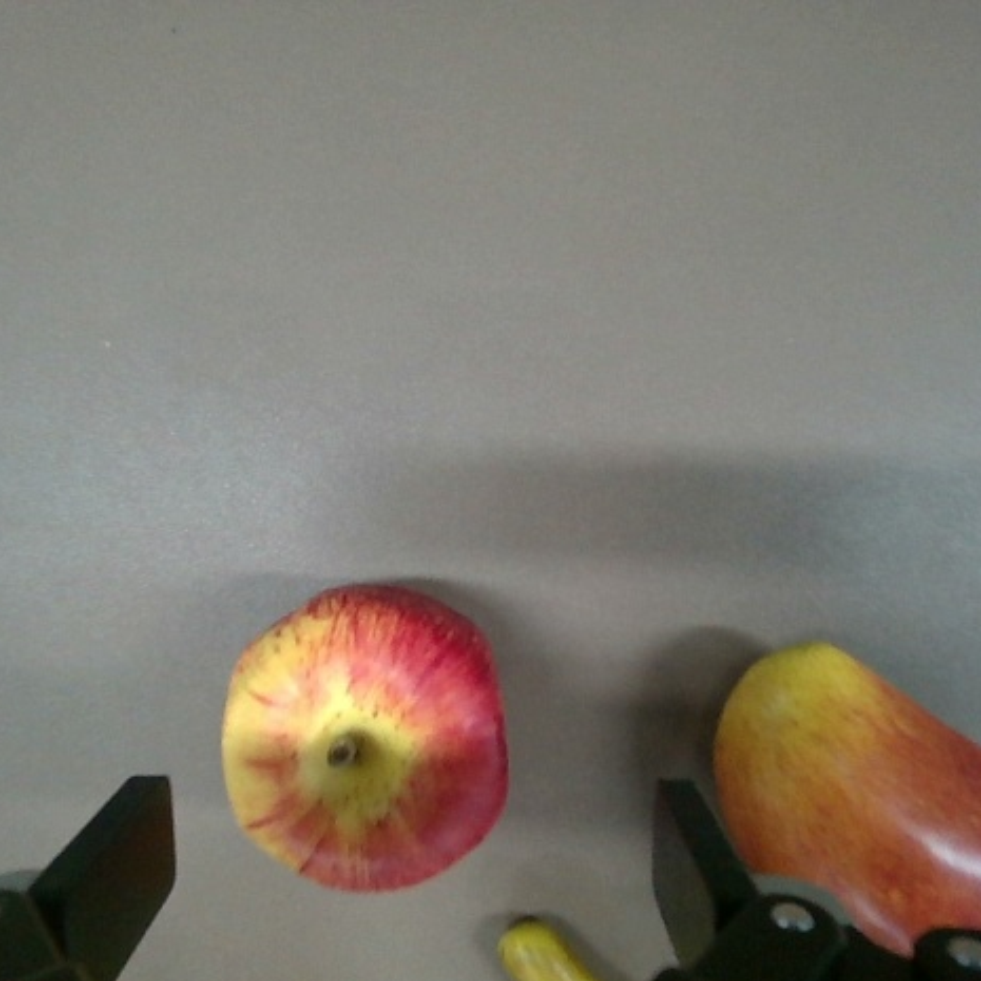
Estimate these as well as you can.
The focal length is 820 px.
Scanning the picture left to right like English text, which would you reach first, the apple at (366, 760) or the yellow banana?
The apple.

Which side of the yellow banana, left or right in the camera view, faces away from the apple?
Right.

Scanning the photo from top to bottom, do you reach the yellow banana before the apple?
No.

